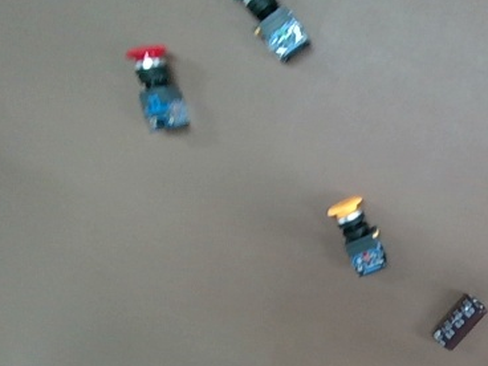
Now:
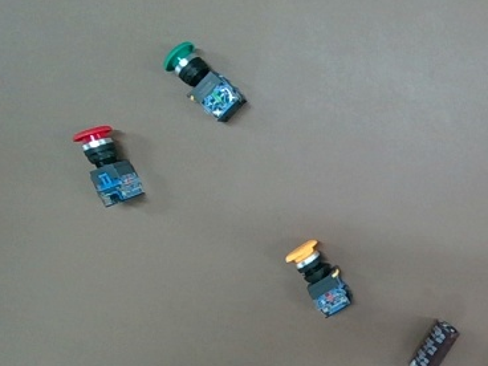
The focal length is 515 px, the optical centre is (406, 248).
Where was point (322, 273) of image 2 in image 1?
[362, 232]
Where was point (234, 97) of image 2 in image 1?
[301, 37]
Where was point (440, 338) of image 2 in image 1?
[469, 313]
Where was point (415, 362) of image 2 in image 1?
[440, 333]
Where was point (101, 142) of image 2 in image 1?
[154, 63]
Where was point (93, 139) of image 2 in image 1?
[147, 58]
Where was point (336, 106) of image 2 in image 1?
[401, 64]
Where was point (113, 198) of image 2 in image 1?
[158, 123]
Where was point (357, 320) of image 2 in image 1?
[389, 283]
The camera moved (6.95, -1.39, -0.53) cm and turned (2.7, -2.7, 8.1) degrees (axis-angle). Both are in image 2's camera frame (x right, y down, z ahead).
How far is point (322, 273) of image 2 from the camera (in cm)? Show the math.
Same point in image 1: (362, 232)
Lens distortion: small
Corrected for the turn = (362, 232) rotated by (-2.7, 2.7, -8.1) degrees = (386, 261)
Parallax in x = 386 − 322 = 64 px
Pixels from centre = 386 − 406 = -20 px
Depth = (focal length × move right − pixels from centre × move ahead) ÷ parallax = (515 × 6.95 − (-20) × (-0.53)) ÷ 64 = (3579.25 − 10.6) ÷ 64 = 3568.65 ÷ 64 = 55.8 cm
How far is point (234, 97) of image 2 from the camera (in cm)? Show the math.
Same point in image 1: (301, 37)
Lens distortion: small
Corrected for the turn = (301, 37) rotated by (-2.7, 2.7, -8.1) degrees = (301, 81)
Parallax in x = 301 − 234 = 67 px
Pixels from centre = 301 − 406 = -105 px
Depth = (focal length × move right − pixels from centre × move ahead) ÷ parallax = (515 × 6.95 − (-105) × (-0.53)) ÷ 67 = (3579.25 − 55.65) ÷ 67 = 3523.6 ÷ 67 = 52.6 cm
